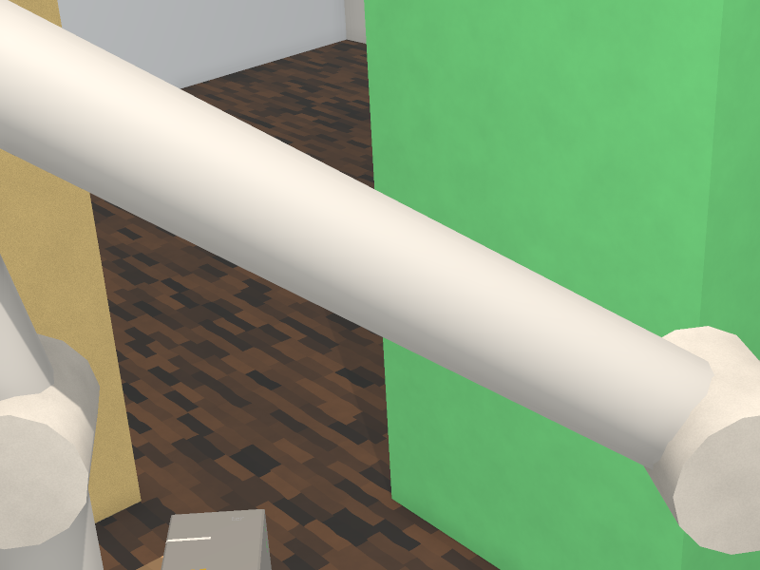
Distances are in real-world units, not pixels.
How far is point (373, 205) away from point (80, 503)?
196 mm

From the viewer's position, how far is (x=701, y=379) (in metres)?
0.52

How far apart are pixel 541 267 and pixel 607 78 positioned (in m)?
0.29

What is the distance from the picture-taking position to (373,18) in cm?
165.1

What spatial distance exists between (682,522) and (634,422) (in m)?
0.05

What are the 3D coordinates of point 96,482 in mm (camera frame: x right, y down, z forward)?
(-463, 322, 1977)

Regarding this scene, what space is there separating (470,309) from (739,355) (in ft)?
0.45

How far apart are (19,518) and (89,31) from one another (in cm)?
357.5

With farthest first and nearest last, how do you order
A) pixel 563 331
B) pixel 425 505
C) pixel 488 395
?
pixel 425 505
pixel 488 395
pixel 563 331

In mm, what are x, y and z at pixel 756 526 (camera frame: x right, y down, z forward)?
(163, 105, 525)

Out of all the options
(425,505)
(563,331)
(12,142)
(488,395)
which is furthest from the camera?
(425,505)

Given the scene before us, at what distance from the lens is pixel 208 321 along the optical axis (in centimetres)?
263.8

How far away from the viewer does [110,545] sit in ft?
6.40

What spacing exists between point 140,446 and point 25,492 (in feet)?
5.57

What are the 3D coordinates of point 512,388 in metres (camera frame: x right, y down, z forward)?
(0.056, 0.044, 0.515)

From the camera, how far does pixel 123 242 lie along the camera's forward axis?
3.05m

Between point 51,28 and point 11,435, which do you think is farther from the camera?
point 11,435

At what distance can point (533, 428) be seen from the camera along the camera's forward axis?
65.90 inches

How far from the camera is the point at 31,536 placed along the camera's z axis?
557 millimetres

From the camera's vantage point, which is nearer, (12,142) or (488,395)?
(12,142)

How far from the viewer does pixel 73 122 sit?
469 millimetres

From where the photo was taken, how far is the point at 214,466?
213.7cm
